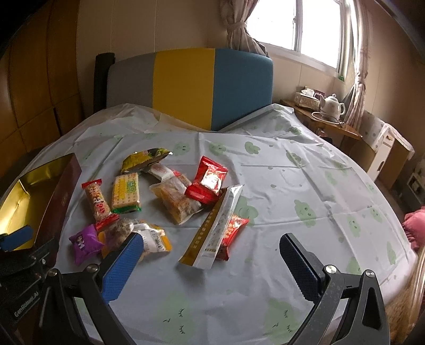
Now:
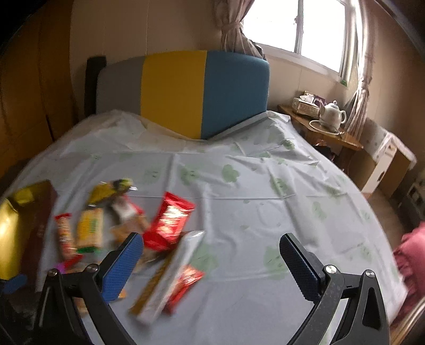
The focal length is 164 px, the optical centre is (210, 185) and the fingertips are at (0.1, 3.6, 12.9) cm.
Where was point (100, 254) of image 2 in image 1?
[139, 212]
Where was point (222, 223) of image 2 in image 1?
[254, 182]
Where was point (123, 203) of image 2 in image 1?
[160, 167]
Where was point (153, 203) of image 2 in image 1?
[188, 168]
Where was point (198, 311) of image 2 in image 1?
[250, 254]
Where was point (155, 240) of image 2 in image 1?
[200, 193]
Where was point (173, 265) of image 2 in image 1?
[223, 211]
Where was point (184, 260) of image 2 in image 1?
[232, 206]
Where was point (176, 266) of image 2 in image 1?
[225, 211]
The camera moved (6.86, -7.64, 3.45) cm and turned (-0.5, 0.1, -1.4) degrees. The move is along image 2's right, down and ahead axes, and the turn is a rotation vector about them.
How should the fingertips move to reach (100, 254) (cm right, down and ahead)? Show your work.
Match in image 1: (139, 212)
Lens distortion: too large to triangulate
Depth ≈ 21.3 cm
Right of the camera ≈ -18.7 cm
Down from the camera ≈ 11.8 cm
Offset = (right, down, depth) - fingertips = (-18.7, 11.8, 21.3) - (0.1, 3.6, 12.9) = (-18.8, 8.2, 8.4) cm
Between the fingers? no
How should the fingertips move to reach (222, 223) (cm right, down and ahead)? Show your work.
Match in image 1: (254, 182)
Lens distortion: small
Corrected for the turn = (254, 182) rotated by (0.5, -0.1, 1.4) degrees = (254, 182)
Shift in y = 182 - 223 = -41 px
Pixels from centre = 182 - 185 = -3 px
Depth = (focal length × move down - pixels from centre × move ahead) / shift = (164 × (-7.64) - (-3) × 3.45) / (-41) = (-1252.96 - (-10.35)) / (-41) = -1242.61 / (-41) = 30.3 cm
Right of the camera ≈ 2.1 cm
Down from the camera ≈ 7.1 cm
Offset = (right, down, depth) - fingertips = (2.1, 7.1, 30.3) - (0.1, 3.6, 12.9) = (2.0, 3.5, 17.4) cm
Between the fingers? no
